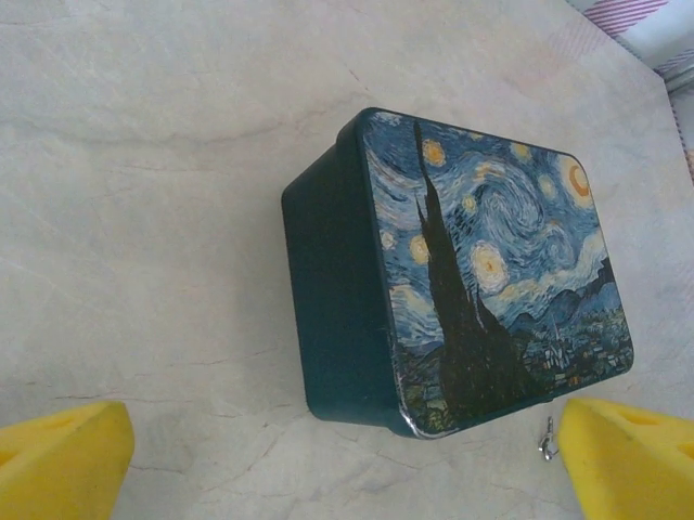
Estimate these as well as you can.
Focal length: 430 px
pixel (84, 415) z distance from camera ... 3.2 in.
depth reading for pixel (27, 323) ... 6.0 in.
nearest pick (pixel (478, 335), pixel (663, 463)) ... Pixel (663, 463).
